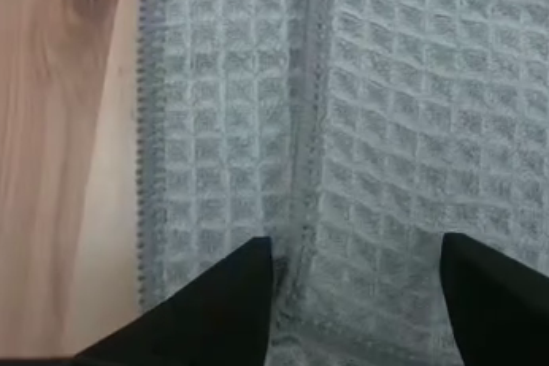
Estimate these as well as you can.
From the fingertips, how would one move along the gripper's axes to arrive at the towel at 510,99? I need it in m.
Right 0.036 m / up 0.030 m / forward 0.019 m

